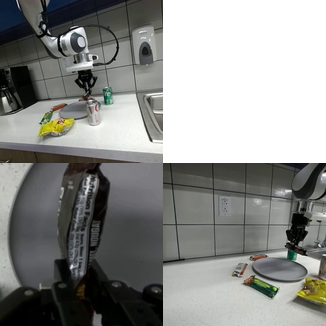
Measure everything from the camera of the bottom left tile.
How far is the dark candy bar seen at (83, 210) from me, looking through this camera (cm)? A rough figure will do. Spell it out. Answer: thirteen centimetres
How far is point (137, 254) from me, looking through this camera (cm)? A rough figure will do. Spell it out. Answer: thirty centimetres
How far is point (89, 221) from me, looking through this camera (cm)? A rough figure will do. Spell it out. Answer: fourteen centimetres
How far is point (149, 242) from me, looking through this camera (cm)? A rough figure will do. Spell it out. Answer: thirty centimetres
How far is point (116, 295) from me, looking through this camera (cm)? A rough figure will do. Spell it out. Answer: twelve centimetres
How far is point (113, 233) from me, looking through this camera (cm)? A rough figure will do. Spell it out. Answer: twenty-eight centimetres
